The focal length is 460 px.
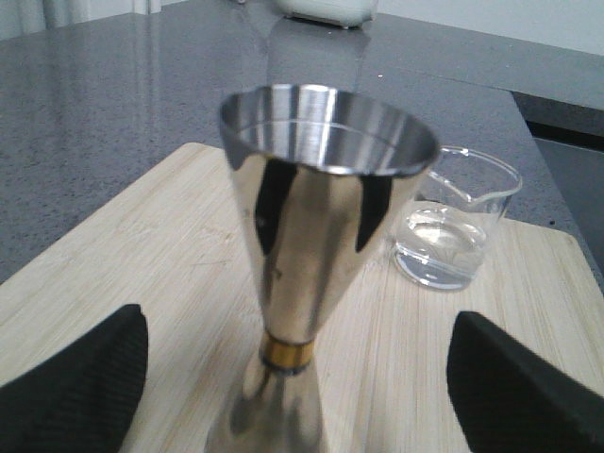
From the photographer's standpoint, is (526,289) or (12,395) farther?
(526,289)

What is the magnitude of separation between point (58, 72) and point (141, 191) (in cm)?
28.8

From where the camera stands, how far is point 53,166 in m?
0.321

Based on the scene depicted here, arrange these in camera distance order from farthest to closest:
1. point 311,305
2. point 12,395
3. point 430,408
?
point 430,408 → point 311,305 → point 12,395

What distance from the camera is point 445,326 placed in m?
0.222

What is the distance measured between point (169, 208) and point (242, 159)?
195 millimetres

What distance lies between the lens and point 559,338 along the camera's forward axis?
0.227m

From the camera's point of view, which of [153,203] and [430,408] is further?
[153,203]

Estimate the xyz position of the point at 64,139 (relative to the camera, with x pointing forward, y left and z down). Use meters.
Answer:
(0.359, 0.182, -0.053)

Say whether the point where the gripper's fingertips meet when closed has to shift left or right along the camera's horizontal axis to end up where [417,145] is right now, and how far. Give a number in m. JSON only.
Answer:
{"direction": "right", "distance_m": 0.025}

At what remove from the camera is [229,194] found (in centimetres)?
29.2

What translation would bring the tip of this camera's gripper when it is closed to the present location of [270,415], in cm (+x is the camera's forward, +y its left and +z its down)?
(1.8, 0.9, 2.6)

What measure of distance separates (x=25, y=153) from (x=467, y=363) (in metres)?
0.332

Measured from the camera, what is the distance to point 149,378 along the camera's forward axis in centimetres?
17.3

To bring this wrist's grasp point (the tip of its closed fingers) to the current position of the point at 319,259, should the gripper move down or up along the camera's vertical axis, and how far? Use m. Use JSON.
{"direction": "up", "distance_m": 0.023}

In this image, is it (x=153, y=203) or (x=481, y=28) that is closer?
(x=153, y=203)

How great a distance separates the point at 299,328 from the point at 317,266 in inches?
0.99

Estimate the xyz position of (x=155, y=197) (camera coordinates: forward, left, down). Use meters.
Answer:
(0.275, 0.087, -0.006)

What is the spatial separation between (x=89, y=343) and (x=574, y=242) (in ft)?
1.005

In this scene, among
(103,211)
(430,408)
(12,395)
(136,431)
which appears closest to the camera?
(12,395)

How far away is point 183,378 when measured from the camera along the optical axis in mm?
175

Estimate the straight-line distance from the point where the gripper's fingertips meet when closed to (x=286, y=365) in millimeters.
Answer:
12

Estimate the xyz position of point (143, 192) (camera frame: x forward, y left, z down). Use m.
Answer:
(0.276, 0.094, -0.009)

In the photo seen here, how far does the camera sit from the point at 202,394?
17.0cm

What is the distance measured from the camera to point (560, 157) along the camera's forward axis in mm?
747

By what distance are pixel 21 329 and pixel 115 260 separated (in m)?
0.051

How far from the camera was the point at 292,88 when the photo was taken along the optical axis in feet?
0.368
